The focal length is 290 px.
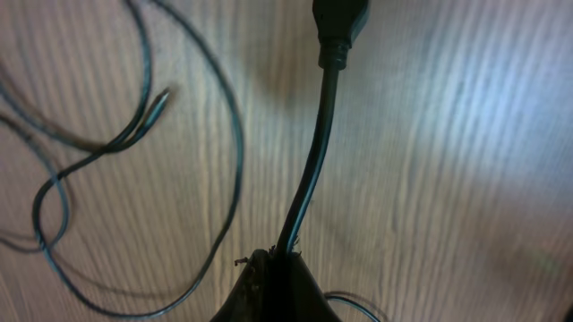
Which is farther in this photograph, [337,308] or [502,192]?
[337,308]

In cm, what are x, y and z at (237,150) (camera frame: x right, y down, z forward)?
(-3.6, -0.7, 23.0)

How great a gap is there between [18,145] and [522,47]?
38.3cm

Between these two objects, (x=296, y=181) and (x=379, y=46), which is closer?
(x=379, y=46)

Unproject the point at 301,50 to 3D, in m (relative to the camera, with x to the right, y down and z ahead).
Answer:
(0.012, -0.075, 0.199)

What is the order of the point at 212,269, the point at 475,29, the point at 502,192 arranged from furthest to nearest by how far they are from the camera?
the point at 212,269 > the point at 502,192 > the point at 475,29

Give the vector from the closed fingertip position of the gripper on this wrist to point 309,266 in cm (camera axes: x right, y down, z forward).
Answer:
(2.4, 6.8, 18.3)

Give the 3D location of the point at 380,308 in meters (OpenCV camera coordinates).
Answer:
(0.100, 0.154, 0.299)

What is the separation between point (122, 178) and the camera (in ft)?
0.794

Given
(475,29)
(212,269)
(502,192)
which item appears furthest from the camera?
(212,269)

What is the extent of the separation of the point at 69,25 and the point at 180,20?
7.7cm

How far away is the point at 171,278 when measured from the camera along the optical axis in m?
0.287

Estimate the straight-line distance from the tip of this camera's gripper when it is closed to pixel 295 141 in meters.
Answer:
0.140

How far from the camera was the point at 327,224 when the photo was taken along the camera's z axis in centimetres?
25.7

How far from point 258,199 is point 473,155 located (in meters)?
0.176

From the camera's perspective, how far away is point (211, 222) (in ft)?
0.847

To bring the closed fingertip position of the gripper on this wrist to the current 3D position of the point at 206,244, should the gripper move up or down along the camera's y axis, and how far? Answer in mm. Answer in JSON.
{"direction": "down", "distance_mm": 44}

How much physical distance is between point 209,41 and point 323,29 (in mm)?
114

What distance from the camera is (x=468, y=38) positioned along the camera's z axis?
194 mm

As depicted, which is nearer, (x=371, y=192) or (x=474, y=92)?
(x=474, y=92)

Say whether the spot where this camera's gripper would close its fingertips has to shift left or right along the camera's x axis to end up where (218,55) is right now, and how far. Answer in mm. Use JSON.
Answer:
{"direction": "left", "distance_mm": 46}

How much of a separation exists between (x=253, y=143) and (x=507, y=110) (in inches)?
7.52

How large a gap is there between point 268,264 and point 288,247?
13 mm

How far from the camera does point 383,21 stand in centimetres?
19.0

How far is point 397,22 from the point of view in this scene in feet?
0.626

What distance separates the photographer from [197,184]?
243mm

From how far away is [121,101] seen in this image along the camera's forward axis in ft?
0.707
